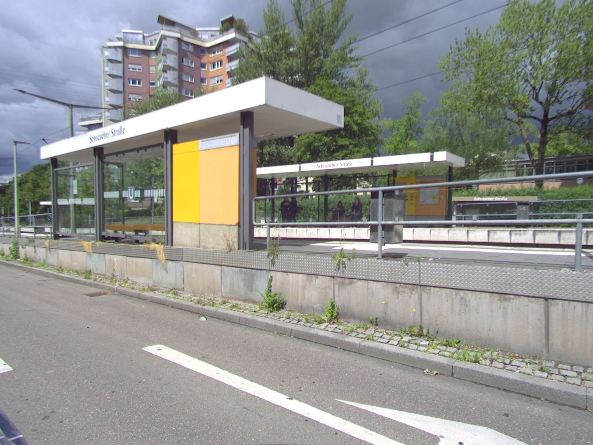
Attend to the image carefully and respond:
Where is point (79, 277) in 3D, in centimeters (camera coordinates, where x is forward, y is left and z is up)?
(965, 582, -144)

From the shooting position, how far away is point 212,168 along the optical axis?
6.74m

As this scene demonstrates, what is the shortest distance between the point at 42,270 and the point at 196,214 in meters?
7.75

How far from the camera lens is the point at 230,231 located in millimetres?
6447

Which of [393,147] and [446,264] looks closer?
[446,264]

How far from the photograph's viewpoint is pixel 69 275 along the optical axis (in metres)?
10.1

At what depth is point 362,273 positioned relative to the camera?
4.79 meters

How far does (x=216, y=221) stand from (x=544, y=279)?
16.1 feet

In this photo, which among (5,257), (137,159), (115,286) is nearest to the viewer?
(115,286)

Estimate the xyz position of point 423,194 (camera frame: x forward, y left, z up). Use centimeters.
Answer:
(1521, -509, 110)

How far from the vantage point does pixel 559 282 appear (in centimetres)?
356

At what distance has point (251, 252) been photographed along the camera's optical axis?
6.05 metres

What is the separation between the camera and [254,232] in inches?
248

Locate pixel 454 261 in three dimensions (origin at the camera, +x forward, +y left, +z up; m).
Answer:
(4.33, -1.81, -0.43)

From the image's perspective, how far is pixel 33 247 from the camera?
523 inches

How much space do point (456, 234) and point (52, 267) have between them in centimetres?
1335

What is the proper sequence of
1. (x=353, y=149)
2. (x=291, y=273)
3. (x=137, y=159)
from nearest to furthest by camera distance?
(x=291, y=273), (x=137, y=159), (x=353, y=149)

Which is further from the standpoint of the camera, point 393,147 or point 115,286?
point 393,147

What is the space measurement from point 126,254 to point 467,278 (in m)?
7.60

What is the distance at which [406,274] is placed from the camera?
14.5ft

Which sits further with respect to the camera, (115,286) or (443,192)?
(443,192)

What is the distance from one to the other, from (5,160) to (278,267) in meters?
54.9

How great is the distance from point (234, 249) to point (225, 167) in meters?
1.42
